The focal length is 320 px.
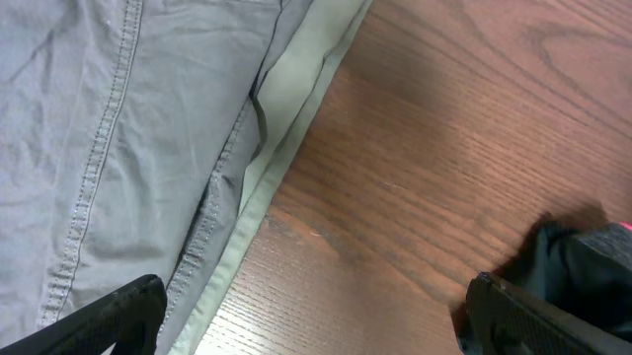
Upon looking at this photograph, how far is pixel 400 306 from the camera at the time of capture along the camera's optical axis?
9.60 inches

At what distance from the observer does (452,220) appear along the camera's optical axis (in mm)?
258

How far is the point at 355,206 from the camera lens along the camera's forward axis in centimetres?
25.2

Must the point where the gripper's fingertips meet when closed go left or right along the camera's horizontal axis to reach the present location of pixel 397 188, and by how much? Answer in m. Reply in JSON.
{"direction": "right", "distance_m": 0.064}

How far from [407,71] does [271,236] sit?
0.178 m

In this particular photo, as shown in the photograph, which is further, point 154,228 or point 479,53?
point 479,53

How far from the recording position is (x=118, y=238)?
0.207m

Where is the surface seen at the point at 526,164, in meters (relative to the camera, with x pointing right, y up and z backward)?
(0.178, 0.011, -0.272)

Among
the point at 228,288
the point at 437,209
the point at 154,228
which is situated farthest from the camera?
the point at 437,209

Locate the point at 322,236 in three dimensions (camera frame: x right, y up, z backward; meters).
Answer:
(0.003, -0.045, -0.246)

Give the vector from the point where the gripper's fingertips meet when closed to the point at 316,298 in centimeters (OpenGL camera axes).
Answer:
(-0.1, -5.6, -14.3)

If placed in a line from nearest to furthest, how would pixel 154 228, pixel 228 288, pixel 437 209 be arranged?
pixel 154 228, pixel 228 288, pixel 437 209

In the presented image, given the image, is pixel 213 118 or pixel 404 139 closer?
pixel 213 118

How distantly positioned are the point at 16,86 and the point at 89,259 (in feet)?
0.432

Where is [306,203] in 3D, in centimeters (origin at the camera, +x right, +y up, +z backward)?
(-0.9, -2.0, -24.8)

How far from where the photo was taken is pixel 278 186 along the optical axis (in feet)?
0.812

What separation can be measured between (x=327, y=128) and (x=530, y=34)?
212 mm

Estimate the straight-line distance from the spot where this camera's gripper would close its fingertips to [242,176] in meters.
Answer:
0.145

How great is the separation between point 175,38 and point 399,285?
24.5 cm

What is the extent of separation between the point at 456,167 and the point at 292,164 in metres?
0.135

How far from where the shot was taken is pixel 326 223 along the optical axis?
0.247 metres

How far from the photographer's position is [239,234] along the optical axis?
0.232 m

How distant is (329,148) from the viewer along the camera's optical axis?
0.256 meters

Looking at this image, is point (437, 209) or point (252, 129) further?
point (437, 209)

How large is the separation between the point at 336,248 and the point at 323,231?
0.017m

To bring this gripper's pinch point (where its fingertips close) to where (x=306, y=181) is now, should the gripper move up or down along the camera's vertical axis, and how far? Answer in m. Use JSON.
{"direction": "up", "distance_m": 0.030}

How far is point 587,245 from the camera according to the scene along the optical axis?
10.02 inches
